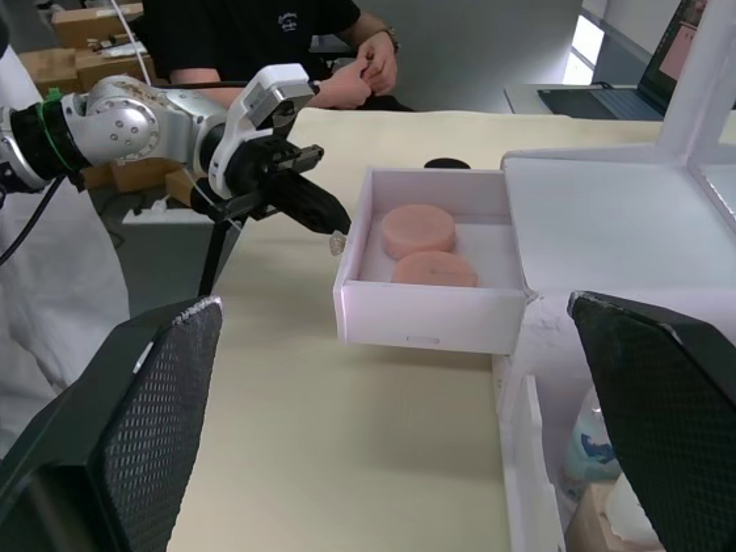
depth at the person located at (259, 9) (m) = 1.016
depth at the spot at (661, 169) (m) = 0.367
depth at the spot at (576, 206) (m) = 0.332
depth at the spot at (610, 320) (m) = 0.091
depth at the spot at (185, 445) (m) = 0.081
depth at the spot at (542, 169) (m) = 0.371
